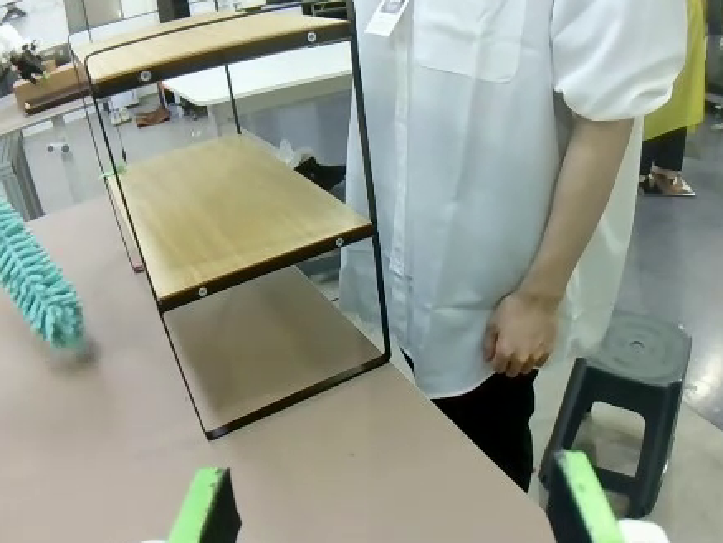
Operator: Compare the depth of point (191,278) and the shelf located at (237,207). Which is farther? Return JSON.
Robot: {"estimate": "shelf located at (237,207)"}
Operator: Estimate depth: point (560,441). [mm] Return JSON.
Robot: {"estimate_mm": 1270}
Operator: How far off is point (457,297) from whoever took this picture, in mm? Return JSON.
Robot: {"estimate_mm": 712}
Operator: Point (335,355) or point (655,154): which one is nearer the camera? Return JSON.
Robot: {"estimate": "point (335,355)"}
